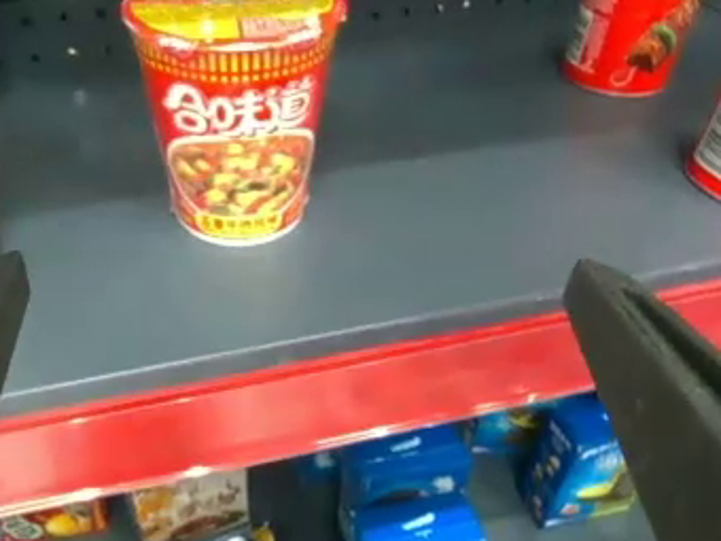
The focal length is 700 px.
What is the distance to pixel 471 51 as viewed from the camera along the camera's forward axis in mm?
538

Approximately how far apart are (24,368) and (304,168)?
0.154 metres

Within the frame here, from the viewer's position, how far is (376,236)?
35.7 cm

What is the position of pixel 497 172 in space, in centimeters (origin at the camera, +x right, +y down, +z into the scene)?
(7.4, -5.3, 41.2)

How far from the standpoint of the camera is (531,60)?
531mm

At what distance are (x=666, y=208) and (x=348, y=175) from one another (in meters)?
0.165

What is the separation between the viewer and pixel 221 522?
63.7 cm

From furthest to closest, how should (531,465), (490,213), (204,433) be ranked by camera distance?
(531,465), (490,213), (204,433)

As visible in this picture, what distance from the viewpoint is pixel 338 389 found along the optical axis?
29.5 centimetres

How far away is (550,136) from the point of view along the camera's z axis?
0.448 m

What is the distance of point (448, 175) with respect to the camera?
1.336 ft

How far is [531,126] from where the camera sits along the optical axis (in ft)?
1.496

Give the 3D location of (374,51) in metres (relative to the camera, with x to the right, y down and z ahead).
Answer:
(0.008, -0.156, 0.525)

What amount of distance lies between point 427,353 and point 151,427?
0.120 metres

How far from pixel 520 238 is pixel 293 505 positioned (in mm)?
432

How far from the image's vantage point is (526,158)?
42.8 cm

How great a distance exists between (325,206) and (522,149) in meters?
0.132

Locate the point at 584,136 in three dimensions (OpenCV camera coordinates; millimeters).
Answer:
(130, -78, 451)

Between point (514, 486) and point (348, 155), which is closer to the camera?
point (348, 155)

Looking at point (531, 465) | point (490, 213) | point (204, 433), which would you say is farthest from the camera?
point (531, 465)

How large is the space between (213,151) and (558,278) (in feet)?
0.554

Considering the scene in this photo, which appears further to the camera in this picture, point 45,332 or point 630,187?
point 630,187
